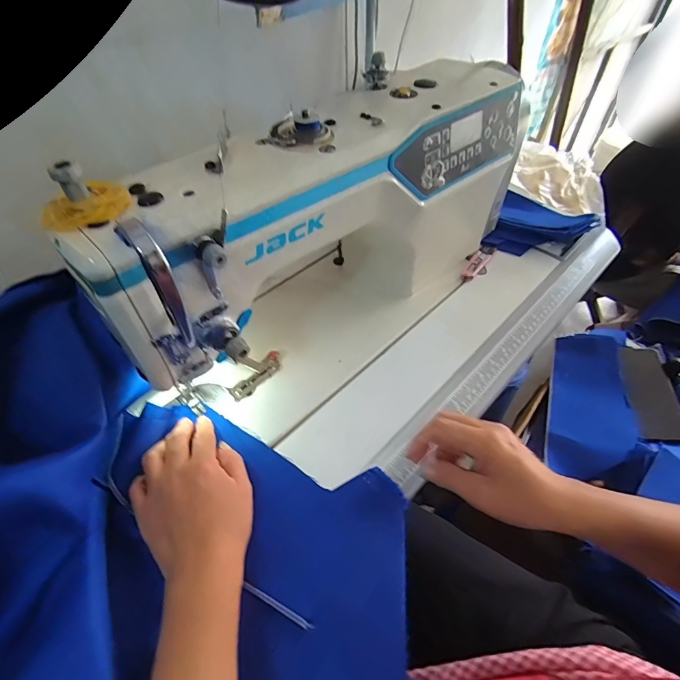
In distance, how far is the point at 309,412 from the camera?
427 millimetres

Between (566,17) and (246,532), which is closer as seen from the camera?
(246,532)

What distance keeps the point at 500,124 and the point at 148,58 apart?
1.703 ft

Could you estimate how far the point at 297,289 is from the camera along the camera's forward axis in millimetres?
526

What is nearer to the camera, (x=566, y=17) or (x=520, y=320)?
(x=520, y=320)

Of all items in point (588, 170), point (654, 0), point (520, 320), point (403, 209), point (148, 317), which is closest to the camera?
point (148, 317)

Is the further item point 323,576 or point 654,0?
point 654,0

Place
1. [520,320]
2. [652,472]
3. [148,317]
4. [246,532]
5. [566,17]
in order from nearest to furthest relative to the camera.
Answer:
[148,317]
[246,532]
[520,320]
[652,472]
[566,17]

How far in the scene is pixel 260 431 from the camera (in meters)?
0.402

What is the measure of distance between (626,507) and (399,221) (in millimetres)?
308

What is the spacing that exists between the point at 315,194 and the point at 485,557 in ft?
1.477

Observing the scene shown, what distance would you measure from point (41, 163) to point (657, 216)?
4.403 ft

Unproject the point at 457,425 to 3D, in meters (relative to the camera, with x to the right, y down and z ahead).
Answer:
(0.096, 0.069, 0.324)

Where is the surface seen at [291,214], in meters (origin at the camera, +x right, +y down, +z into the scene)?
(-0.036, -0.095, 0.300)

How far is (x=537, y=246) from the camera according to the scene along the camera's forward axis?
58.5cm

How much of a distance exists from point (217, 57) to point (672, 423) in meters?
0.950

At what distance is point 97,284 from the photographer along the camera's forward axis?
239 mm

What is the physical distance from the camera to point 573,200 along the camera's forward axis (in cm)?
89.2

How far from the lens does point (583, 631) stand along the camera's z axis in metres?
0.444

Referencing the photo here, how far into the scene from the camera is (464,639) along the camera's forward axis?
1.436 ft

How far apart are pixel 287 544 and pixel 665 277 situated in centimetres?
132.4

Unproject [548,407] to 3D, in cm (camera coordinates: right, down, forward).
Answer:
(34.1, 11.0, 65.0)

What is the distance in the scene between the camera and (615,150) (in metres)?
2.104
